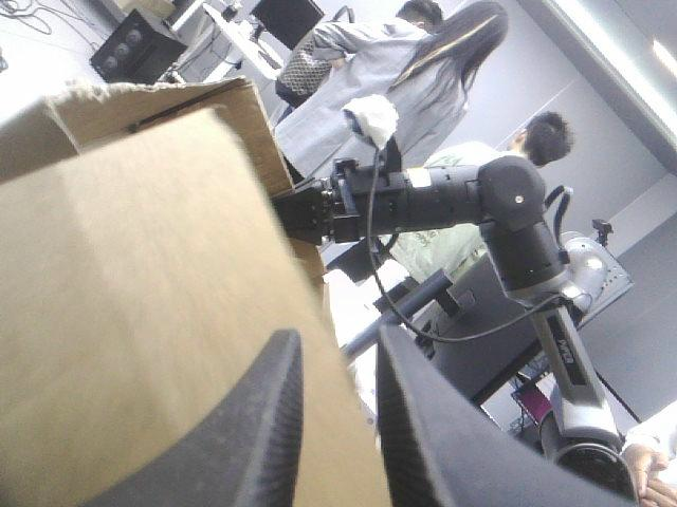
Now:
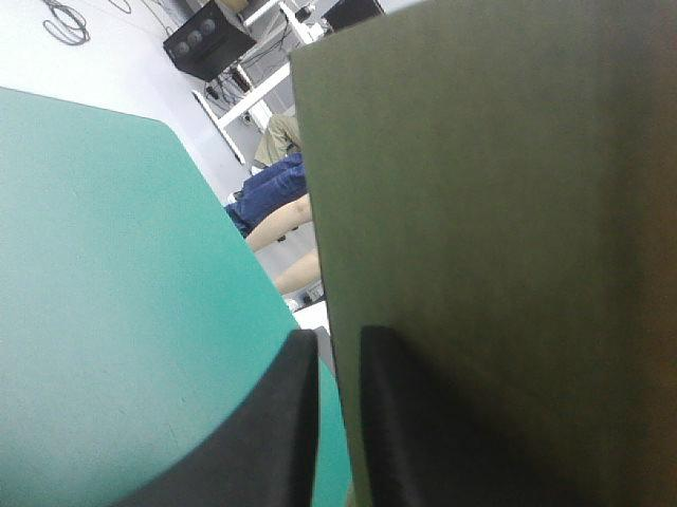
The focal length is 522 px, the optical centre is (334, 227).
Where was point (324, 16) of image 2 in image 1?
[252, 12]
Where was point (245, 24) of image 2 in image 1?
[173, 30]
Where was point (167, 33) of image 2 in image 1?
[93, 48]
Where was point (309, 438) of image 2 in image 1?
on the gripper
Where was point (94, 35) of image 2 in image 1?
[13, 61]
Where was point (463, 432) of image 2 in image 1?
on the gripper
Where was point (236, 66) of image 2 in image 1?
[171, 72]
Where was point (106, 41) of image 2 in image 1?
[27, 66]
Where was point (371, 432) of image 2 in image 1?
on the gripper
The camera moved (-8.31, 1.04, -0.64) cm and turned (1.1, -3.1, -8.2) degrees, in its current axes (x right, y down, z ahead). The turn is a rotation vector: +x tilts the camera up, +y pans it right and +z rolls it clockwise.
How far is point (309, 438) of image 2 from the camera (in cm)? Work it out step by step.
Match in image 1: it moves with the camera, so can't triangulate
Depth ~ 9.4 cm
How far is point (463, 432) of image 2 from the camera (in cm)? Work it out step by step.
Match in image 1: it moves with the camera, so can't triangulate
Depth ~ 7.5 cm
